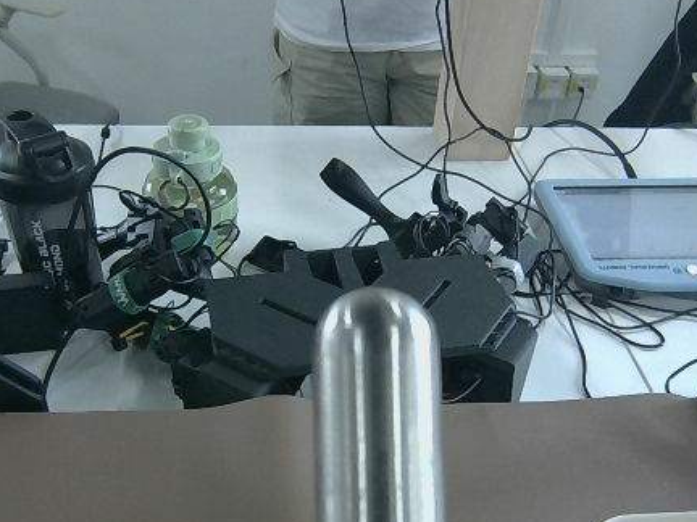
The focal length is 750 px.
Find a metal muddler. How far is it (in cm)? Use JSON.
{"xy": [379, 377], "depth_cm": 10.3}
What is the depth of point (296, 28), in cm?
133.6
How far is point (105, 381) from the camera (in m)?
0.70
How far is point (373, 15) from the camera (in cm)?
125.3
